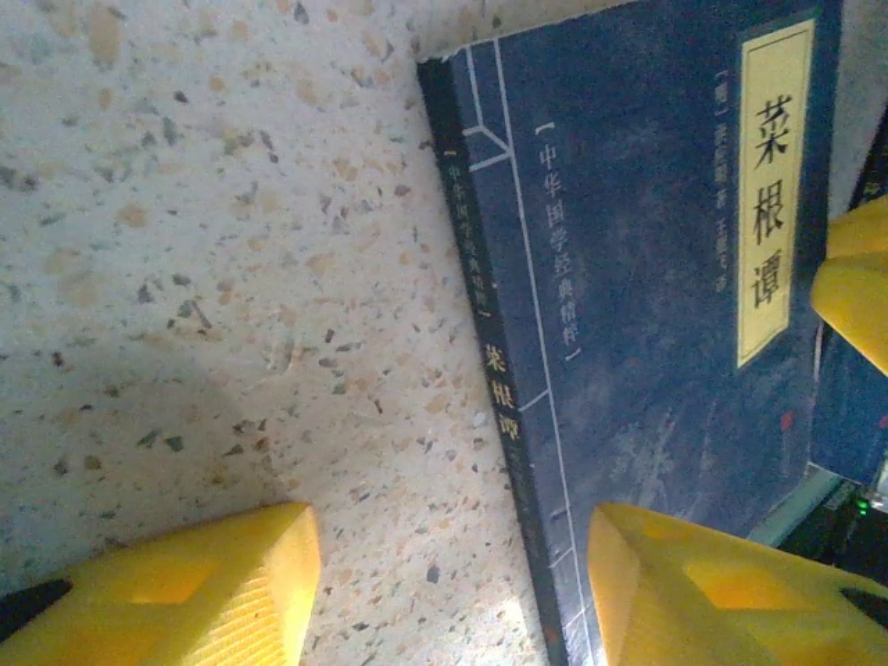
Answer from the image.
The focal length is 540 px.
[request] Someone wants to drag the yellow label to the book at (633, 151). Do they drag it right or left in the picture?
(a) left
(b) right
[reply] (a) left
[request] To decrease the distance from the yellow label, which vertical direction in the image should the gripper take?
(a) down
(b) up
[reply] (b) up
